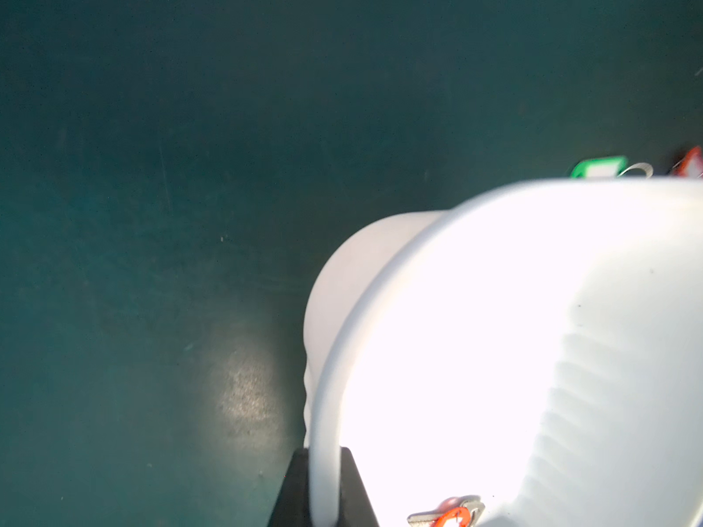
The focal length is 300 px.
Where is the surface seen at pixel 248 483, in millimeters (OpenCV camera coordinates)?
(-77, 152, 205)

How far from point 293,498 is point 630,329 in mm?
152

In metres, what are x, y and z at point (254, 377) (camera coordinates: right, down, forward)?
(-0.065, 0.071, 0.188)

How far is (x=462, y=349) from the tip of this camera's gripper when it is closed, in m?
0.087

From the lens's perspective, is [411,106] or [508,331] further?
[411,106]

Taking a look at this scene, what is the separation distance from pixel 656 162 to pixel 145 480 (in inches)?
17.13

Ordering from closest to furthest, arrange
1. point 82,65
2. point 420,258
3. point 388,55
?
point 420,258 < point 82,65 < point 388,55

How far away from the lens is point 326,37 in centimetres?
15.6

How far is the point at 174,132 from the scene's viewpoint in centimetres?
14.2

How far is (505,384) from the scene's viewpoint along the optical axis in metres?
0.169

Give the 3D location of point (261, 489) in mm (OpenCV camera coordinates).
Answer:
(-68, 160, 210)

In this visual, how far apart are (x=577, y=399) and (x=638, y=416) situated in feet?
0.072

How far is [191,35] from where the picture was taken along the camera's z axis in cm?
13.6

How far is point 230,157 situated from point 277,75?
46 mm

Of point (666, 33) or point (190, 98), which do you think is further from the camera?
point (666, 33)

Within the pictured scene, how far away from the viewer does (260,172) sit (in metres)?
0.160

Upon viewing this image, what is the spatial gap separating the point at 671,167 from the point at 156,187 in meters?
0.375

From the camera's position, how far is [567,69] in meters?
0.209

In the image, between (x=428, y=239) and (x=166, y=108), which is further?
(x=166, y=108)

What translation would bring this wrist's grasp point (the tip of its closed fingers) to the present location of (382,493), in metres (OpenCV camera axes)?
(0.026, 0.067, 0.071)

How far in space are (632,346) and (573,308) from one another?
0.079ft

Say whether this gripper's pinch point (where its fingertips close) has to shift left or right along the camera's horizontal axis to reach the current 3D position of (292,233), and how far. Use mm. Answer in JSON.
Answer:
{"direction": "left", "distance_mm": 27}

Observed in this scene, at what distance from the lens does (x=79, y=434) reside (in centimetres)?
15.8

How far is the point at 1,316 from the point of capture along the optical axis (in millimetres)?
133

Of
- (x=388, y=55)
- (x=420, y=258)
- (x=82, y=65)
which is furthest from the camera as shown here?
(x=388, y=55)

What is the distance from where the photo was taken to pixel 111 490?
17.2 cm

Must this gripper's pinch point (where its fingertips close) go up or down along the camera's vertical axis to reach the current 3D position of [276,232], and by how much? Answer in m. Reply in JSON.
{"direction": "up", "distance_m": 0.071}
